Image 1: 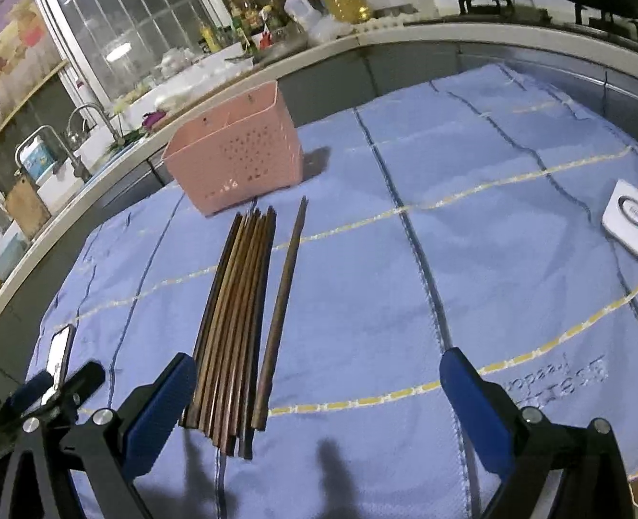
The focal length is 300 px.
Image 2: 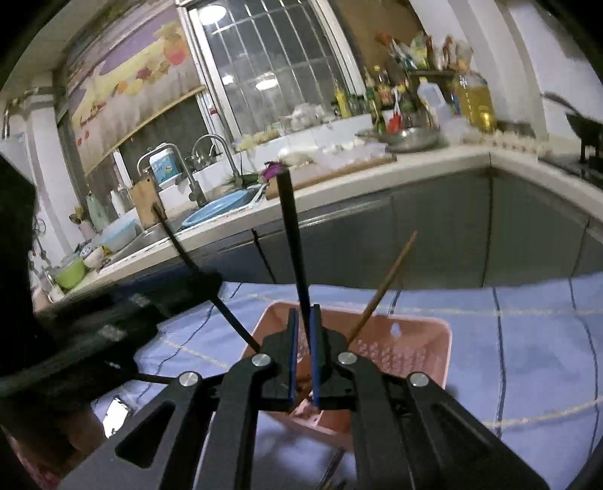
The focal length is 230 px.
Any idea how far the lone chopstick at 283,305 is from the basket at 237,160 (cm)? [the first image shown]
About 19.1 centimetres
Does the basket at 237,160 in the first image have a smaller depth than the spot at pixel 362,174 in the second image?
Yes
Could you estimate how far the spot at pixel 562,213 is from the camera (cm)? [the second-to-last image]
About 18.4 centimetres
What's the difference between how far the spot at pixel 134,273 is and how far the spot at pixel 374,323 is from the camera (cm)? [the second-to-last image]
About 16.2 centimetres
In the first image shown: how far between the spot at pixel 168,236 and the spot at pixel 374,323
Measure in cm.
About 32.8 centimetres
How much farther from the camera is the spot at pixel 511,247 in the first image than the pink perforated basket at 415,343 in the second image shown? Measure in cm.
2.5 centimetres
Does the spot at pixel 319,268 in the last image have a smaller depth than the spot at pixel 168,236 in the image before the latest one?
No
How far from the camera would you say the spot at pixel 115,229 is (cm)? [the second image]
About 110.5 centimetres
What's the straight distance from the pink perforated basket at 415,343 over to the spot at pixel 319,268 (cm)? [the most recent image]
About 48.8 centimetres
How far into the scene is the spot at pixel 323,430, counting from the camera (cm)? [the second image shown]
About 11.9 centimetres
